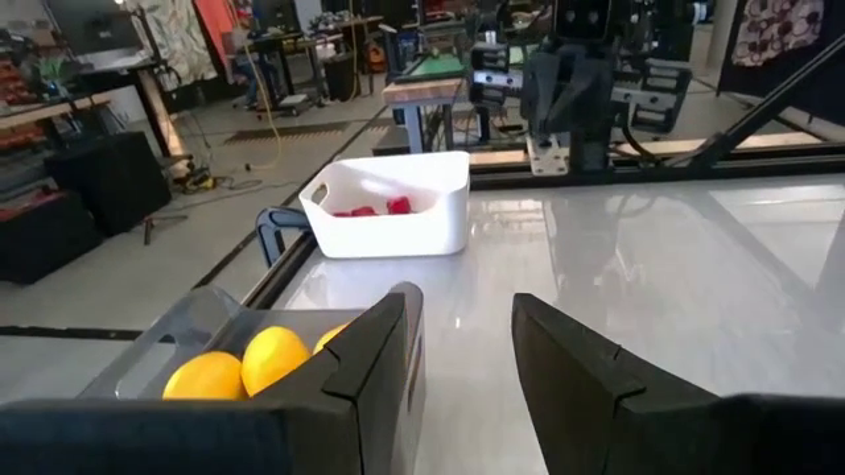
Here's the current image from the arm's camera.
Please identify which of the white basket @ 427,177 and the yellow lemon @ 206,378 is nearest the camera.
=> The yellow lemon.
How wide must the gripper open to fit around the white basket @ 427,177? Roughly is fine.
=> 18 cm.
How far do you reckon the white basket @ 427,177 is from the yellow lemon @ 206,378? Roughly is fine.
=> 36 cm.
